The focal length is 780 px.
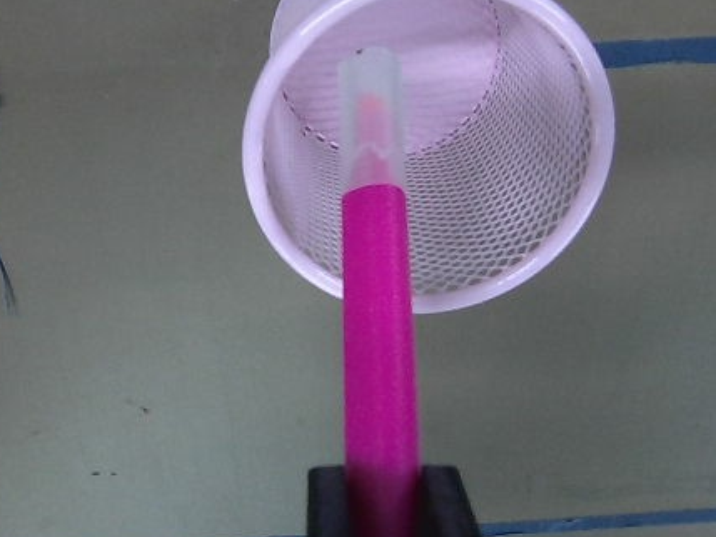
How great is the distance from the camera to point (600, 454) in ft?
1.257

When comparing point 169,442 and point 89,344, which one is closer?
point 89,344

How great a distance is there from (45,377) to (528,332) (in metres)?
0.211

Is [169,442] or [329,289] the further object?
[169,442]

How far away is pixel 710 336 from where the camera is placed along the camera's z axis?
0.350 m

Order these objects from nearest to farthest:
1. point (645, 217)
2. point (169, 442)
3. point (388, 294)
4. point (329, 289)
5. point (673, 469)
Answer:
point (388, 294) < point (329, 289) < point (645, 217) < point (169, 442) < point (673, 469)

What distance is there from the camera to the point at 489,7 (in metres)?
0.262

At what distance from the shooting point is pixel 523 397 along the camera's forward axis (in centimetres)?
36.2

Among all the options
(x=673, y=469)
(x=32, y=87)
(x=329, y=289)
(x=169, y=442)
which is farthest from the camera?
(x=673, y=469)

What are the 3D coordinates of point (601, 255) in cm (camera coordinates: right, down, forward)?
(10.0, -0.5, 32.4)

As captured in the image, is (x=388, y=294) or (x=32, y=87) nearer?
(x=388, y=294)

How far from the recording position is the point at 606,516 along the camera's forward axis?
0.407 m

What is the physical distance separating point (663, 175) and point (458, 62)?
0.099 meters

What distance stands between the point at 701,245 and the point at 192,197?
20.8 centimetres

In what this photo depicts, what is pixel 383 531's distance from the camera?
0.145m

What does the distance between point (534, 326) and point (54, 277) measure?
20.3cm

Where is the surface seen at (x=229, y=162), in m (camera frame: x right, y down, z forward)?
(-0.049, -0.040, 0.290)

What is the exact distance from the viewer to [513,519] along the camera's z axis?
1.322 feet

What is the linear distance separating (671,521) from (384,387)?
1.048ft

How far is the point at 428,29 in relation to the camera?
0.264 m

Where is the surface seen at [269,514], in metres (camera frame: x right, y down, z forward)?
(-0.044, 0.122, 0.390)

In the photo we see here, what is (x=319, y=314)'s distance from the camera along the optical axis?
330mm

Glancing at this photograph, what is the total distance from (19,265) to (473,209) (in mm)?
184
